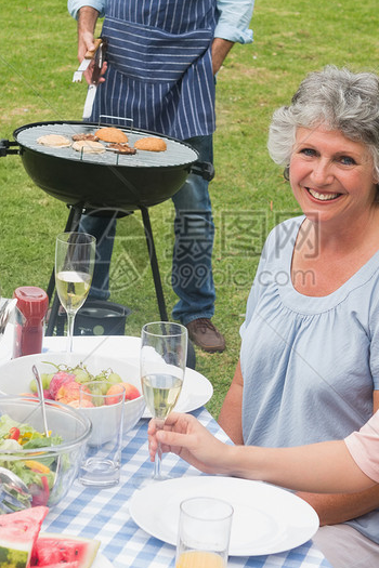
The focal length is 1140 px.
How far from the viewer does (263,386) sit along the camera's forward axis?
2.97m

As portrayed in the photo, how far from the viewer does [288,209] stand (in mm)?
6823

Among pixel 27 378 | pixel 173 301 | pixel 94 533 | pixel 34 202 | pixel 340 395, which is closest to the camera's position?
pixel 94 533

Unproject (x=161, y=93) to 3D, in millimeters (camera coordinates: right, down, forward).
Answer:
(-123, -849, 5033)

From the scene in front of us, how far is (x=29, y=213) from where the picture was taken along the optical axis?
21.3ft

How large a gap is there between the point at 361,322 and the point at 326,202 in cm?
32

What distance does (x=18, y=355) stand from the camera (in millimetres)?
2488

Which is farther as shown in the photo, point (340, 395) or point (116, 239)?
point (116, 239)

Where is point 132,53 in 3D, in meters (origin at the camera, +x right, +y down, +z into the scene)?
(-0.25, -1.03, 5.03)

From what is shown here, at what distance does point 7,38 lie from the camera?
937 centimetres

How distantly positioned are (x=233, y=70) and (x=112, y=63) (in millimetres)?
4157

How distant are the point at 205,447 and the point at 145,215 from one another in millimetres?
2138

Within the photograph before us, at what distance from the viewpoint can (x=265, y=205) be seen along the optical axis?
6.76 m

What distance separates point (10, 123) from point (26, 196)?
4.26 ft

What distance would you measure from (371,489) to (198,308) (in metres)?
2.79

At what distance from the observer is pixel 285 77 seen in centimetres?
899

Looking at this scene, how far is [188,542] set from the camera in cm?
171

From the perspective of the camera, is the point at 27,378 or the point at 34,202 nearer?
the point at 27,378

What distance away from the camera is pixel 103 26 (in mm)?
5087

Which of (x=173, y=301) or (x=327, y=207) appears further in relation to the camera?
(x=173, y=301)

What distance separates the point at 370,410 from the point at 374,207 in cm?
52

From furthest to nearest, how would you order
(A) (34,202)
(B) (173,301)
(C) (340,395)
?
(A) (34,202) → (B) (173,301) → (C) (340,395)

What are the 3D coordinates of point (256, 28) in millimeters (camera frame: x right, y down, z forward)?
(594, -2280, 10060)
